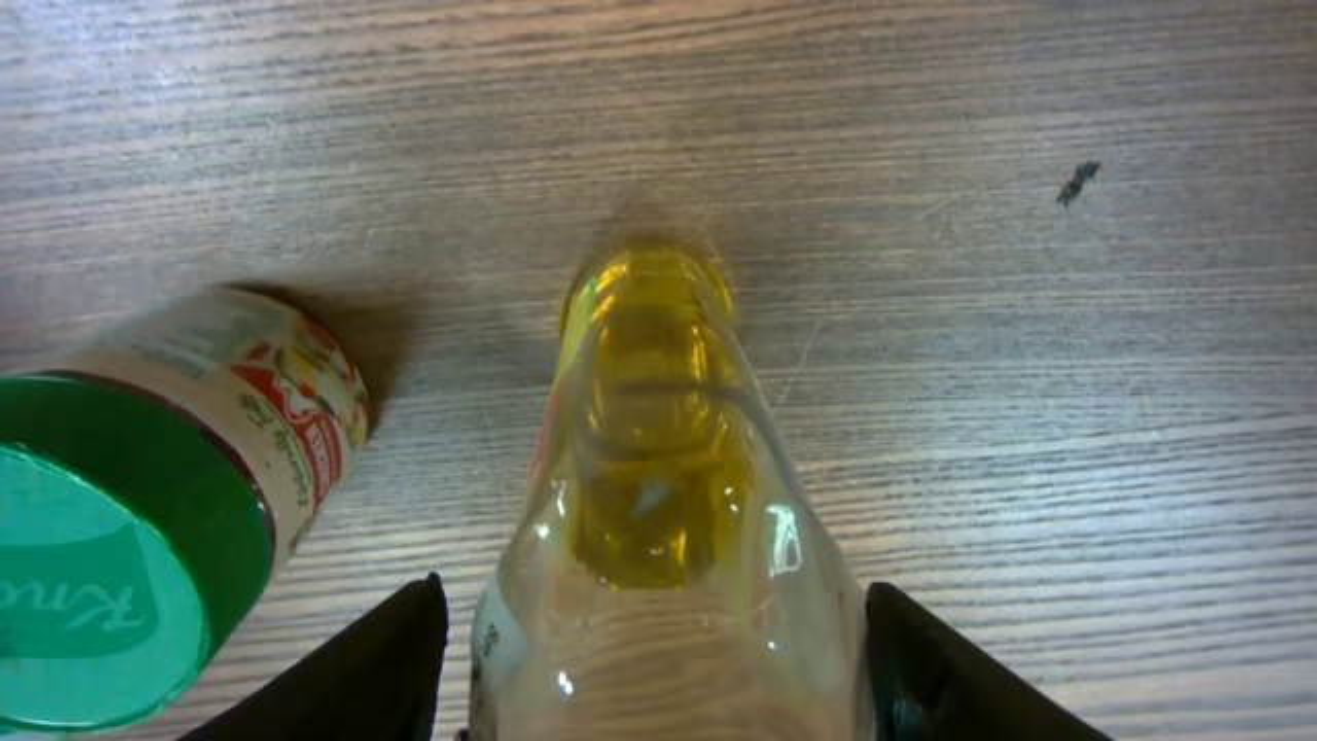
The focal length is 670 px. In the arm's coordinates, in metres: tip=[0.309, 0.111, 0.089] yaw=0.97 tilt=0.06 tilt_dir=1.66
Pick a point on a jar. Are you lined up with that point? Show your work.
Jar: at (186, 429)
Where the gripper would land: (636, 355)
Error right in the image: about -0.086 m
Error up in the image: about 0.012 m (measured parallel to the ground, though from here the point appears below the landing spot)
Image right, in the arm's axes = (cos(yaw), sin(yaw)) = (cos(0.97), sin(0.97)) = (0.565, 0.825)
Image up, in the arm's axes = (-sin(yaw), cos(yaw)) = (-0.825, 0.565)
Move = error right * image right + error up * image up = -0.086 * (0.565, 0.825) + 0.012 * (-0.825, 0.565) = (-0.058, -0.064) m
New position = tip + move = (0.309, 0.111) + (-0.058, -0.064) = (0.251, 0.047) m
Distance to move = sqrt((-0.058)^2 + (-0.064)^2) = 0.086 m
Lined up (within 0.02 m)? 0.086 >= 0.02, so no
